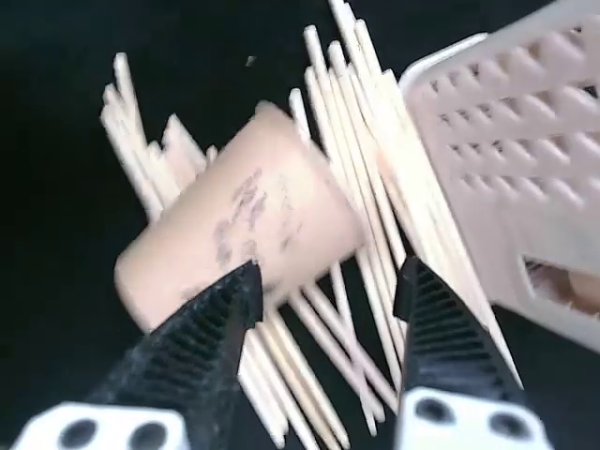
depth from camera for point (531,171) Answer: 164 mm
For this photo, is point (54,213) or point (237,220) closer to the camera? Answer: point (237,220)
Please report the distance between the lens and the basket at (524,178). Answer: 169 mm
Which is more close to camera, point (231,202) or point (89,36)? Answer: point (231,202)
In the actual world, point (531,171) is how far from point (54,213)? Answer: 210 mm
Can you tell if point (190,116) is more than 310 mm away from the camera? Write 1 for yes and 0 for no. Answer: 0
